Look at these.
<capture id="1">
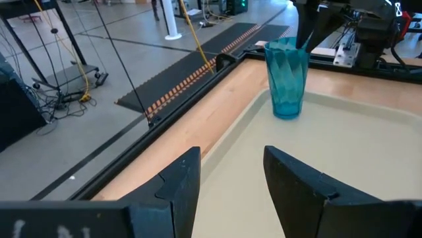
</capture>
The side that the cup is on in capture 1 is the right.
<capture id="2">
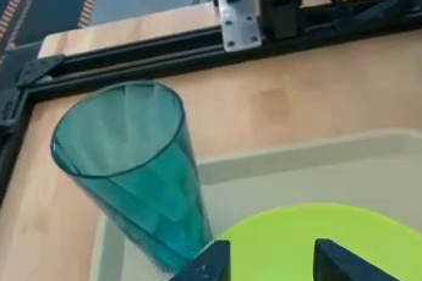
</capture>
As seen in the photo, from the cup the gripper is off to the right.
